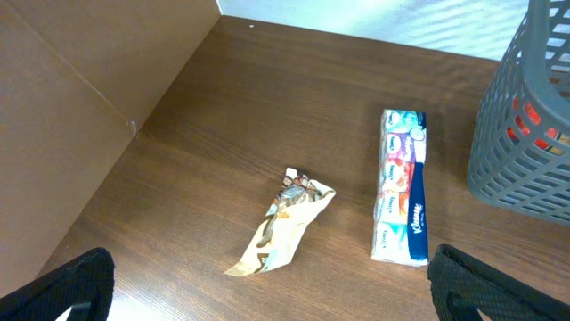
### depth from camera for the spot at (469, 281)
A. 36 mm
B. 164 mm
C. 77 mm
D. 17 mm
C.

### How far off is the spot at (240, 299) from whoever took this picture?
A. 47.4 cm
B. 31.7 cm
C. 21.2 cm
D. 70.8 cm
A.

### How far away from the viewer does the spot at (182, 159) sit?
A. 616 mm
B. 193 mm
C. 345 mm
A.

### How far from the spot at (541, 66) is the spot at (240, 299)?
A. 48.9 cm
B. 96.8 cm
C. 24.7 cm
A.

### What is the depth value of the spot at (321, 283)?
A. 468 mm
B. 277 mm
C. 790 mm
A.

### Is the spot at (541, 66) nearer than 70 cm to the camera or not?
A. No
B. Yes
B.

